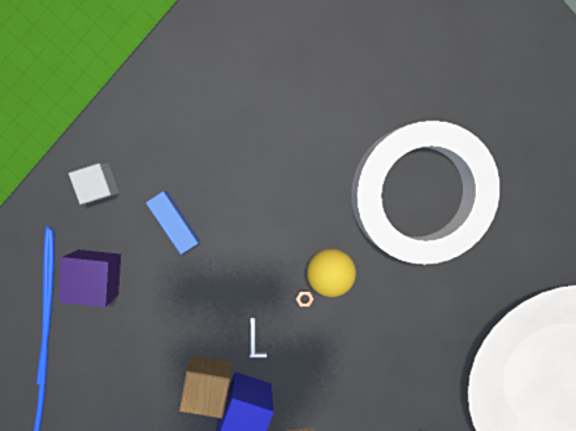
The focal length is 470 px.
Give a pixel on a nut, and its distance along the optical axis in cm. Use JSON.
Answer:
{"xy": [304, 303], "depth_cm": 40.5}

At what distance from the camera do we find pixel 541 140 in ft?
1.35

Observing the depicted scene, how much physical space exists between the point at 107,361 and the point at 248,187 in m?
0.20

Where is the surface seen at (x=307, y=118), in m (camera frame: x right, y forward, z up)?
(0.015, 0.394, 0.079)

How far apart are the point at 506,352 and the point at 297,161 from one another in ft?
0.82

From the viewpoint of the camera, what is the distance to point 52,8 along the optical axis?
1057 mm

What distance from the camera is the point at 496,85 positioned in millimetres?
403

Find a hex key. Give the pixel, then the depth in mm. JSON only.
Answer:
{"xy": [254, 340], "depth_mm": 405}

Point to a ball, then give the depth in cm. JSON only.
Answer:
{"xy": [330, 273], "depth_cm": 36.8}

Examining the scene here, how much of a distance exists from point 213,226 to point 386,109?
0.17 metres

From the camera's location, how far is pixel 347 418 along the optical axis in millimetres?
422

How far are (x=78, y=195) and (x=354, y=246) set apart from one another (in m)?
0.23

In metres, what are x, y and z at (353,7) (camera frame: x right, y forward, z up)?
(0.051, 0.389, 0.165)

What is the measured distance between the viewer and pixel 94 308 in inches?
15.59

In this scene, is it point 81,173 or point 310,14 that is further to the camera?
point 310,14

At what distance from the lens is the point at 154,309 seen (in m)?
0.40

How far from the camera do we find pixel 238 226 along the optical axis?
399 mm

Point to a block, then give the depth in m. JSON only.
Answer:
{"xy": [206, 387], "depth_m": 0.373}

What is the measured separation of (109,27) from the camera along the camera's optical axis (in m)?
1.07
